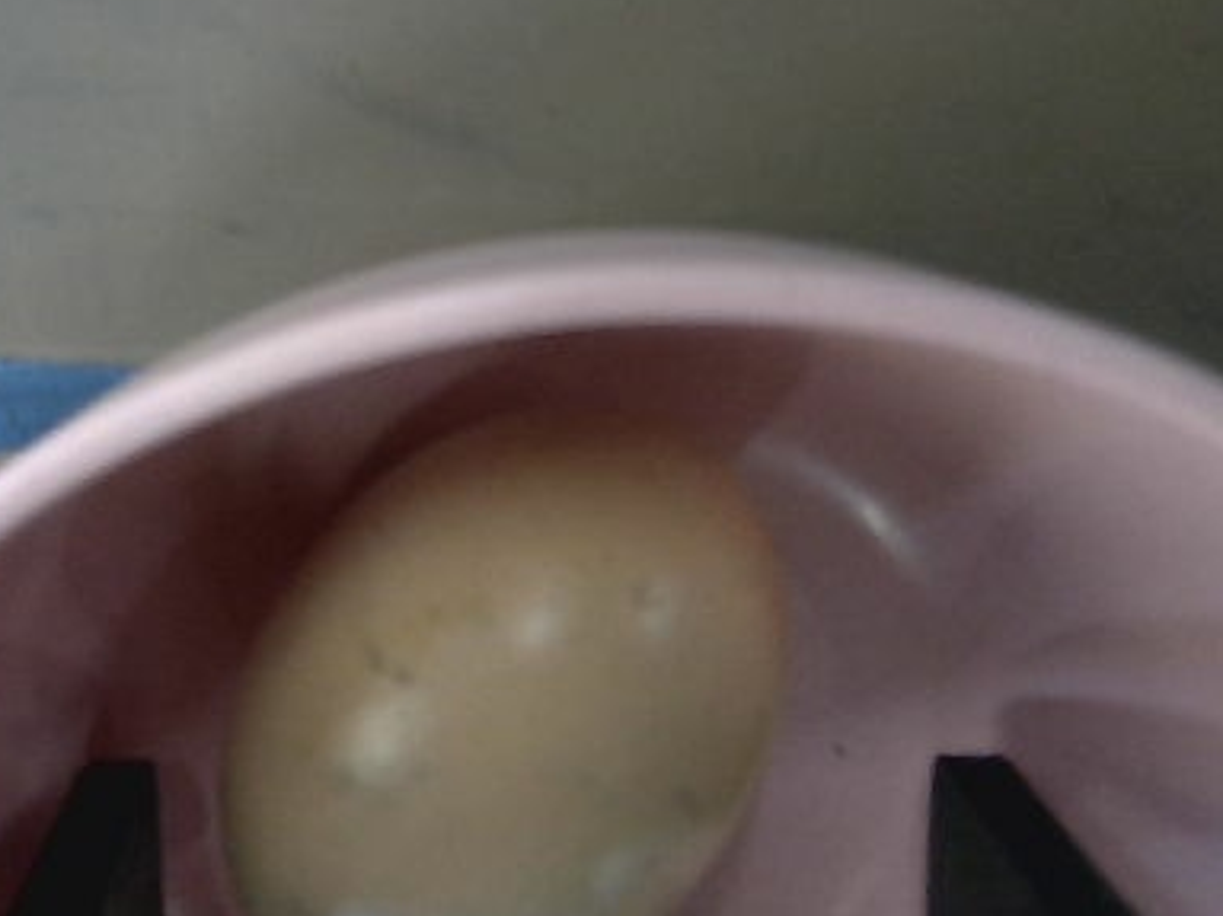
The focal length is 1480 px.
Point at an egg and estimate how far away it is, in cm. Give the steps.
Location: (512, 694)
Endpoints: (291, 584), (719, 851)
Span in the image = sqrt((719 - 291)^2 + (851 - 584)^2) = 504 px
Actual span ≈ 4.2 cm
Depth = focal length * actual span / span in the image = 1480 * 4.2 / 504 = 12.3 cm
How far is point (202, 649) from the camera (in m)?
0.14
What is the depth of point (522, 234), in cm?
13.7
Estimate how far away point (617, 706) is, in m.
0.12
